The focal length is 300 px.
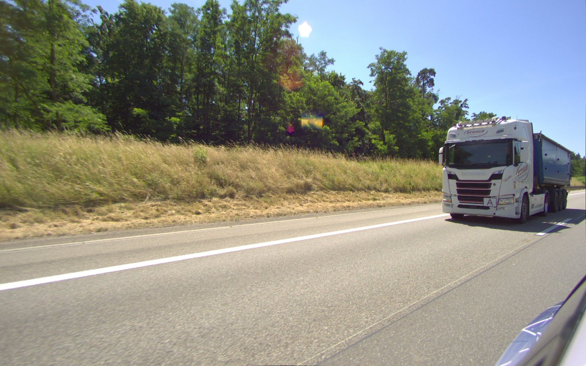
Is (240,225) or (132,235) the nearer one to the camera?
(132,235)

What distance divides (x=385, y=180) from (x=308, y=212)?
10363 millimetres

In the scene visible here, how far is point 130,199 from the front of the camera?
10723 millimetres

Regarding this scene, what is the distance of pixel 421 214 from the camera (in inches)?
515

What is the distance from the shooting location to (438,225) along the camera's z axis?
32.7 ft

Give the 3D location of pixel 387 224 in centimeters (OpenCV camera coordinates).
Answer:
(328, 145, 1007)

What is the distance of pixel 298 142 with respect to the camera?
28619 mm

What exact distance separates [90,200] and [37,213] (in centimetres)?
146

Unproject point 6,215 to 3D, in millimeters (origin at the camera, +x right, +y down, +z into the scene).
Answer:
(-7816, 949, 8374)

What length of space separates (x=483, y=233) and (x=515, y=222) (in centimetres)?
330

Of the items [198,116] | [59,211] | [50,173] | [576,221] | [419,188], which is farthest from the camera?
[198,116]

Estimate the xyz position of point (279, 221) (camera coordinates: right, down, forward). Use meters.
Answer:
(-0.36, 1.47, 10.91)

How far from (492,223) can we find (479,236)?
3.15 m

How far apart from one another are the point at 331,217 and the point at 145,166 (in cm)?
764

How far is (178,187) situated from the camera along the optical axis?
39.5ft

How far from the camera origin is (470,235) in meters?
8.22

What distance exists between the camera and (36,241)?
23.2 feet

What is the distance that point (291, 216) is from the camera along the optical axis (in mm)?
12099

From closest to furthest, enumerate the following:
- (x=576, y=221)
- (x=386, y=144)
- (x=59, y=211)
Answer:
(x=59, y=211), (x=576, y=221), (x=386, y=144)

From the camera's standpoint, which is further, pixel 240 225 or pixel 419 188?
pixel 419 188

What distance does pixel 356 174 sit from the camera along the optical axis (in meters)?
20.0

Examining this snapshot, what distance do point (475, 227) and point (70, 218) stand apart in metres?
12.4

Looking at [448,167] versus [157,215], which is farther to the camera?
[448,167]
